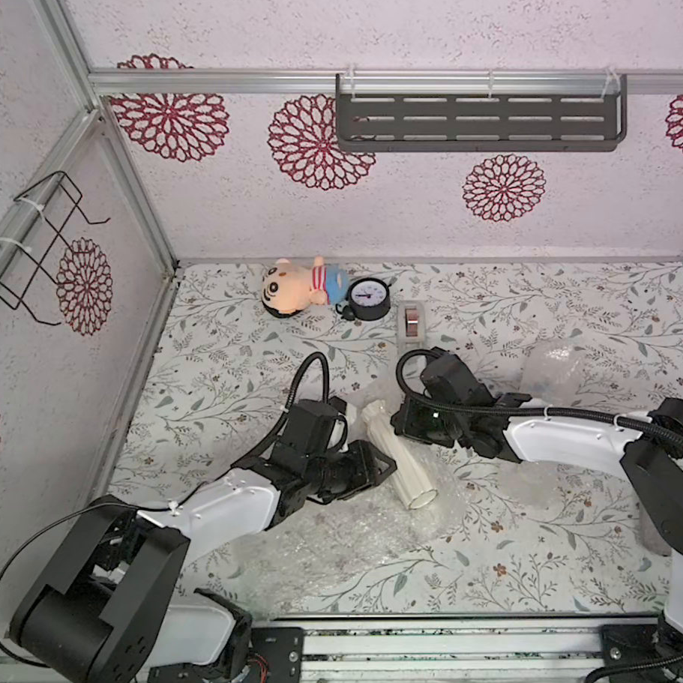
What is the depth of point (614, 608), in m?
0.799
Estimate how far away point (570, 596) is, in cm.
80.9
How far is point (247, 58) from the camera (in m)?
0.930
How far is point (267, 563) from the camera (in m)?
0.837
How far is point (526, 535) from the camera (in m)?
0.866
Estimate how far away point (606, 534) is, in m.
0.865
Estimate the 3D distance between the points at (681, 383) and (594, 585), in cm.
42.3
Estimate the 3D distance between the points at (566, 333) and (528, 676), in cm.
60.4
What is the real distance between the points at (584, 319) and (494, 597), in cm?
57.1
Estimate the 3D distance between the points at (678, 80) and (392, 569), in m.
0.916
